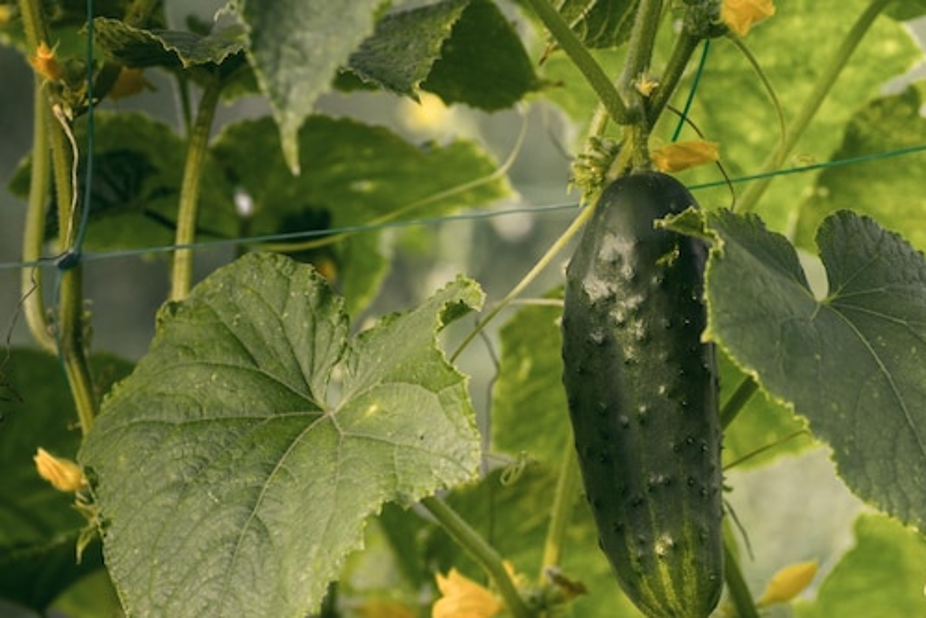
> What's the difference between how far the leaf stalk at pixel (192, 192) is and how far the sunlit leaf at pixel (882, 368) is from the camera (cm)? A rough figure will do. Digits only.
19
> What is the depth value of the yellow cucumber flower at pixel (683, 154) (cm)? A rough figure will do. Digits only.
77
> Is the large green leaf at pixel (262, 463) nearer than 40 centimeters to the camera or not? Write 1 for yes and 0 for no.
0
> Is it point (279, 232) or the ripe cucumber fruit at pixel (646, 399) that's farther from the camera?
point (279, 232)
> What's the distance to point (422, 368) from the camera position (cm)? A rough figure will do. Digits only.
72
